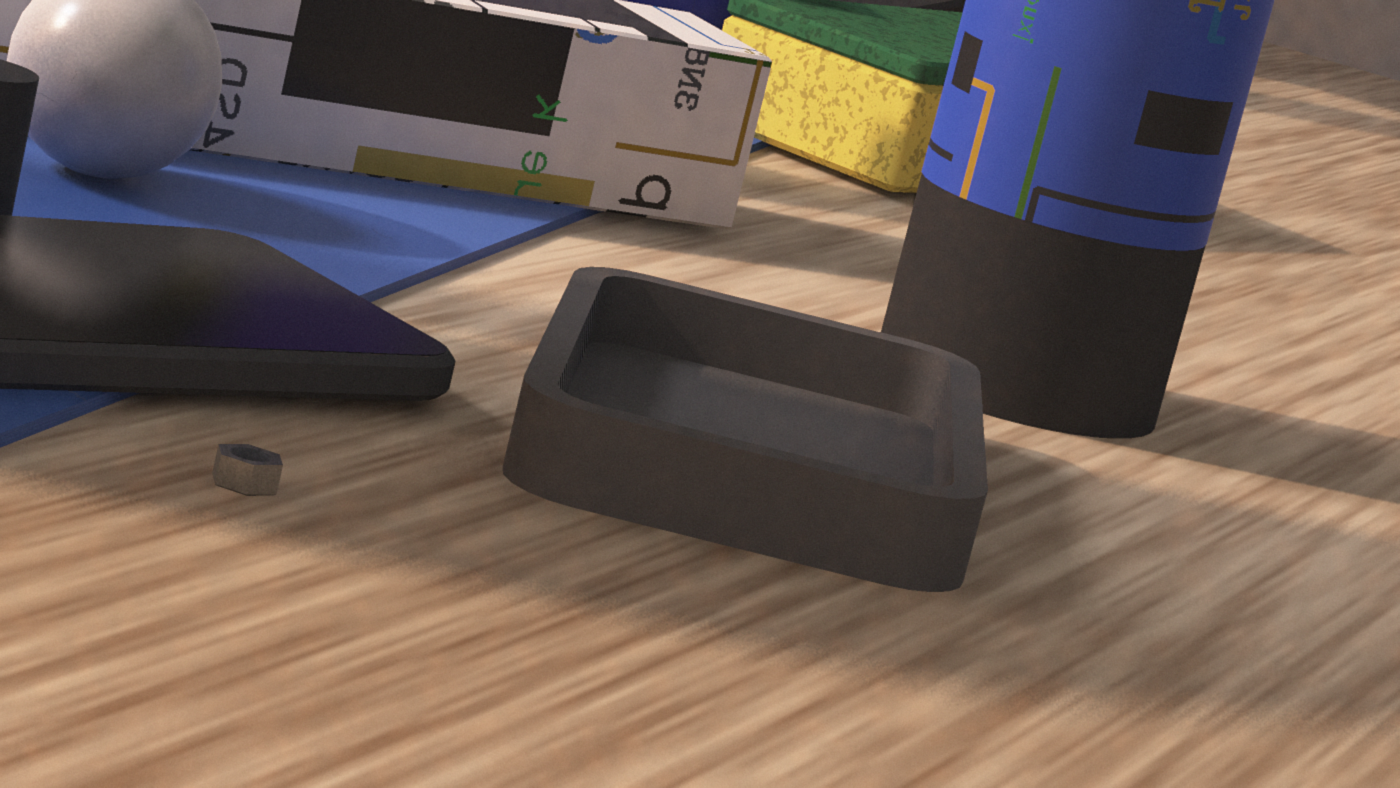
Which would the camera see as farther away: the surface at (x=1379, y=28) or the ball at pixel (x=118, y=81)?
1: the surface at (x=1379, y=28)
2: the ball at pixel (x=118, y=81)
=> 1
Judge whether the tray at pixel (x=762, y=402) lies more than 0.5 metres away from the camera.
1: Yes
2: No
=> 1
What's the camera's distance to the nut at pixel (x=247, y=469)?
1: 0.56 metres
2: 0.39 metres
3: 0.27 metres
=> 1
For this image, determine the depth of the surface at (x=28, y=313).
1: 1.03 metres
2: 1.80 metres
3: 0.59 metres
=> 3
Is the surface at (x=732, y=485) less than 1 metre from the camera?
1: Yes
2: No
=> 1
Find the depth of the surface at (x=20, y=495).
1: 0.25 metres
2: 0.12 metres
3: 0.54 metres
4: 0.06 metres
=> 3
